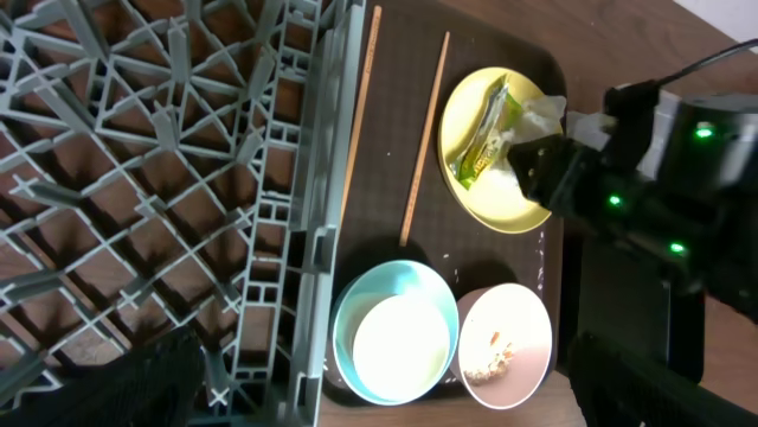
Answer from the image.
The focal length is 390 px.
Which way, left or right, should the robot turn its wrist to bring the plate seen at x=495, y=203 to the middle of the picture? Right
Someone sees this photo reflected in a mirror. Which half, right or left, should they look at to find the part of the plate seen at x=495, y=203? Left
